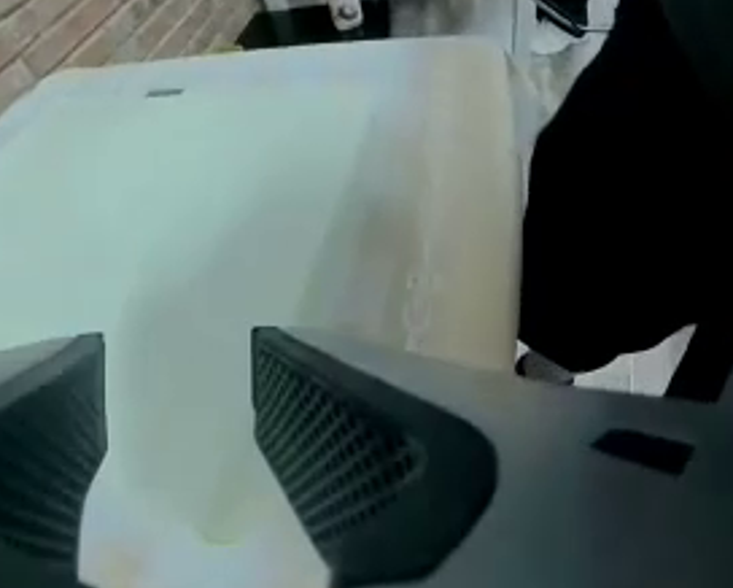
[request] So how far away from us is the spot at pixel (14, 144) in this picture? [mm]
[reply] Approximately 262mm.
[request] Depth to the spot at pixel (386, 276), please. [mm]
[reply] I'd say 255mm.
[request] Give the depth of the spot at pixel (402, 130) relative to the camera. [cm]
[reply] 30.4cm or so.
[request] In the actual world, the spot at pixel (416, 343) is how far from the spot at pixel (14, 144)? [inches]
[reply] That's roughly 14.7in.
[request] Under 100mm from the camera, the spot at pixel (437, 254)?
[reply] no
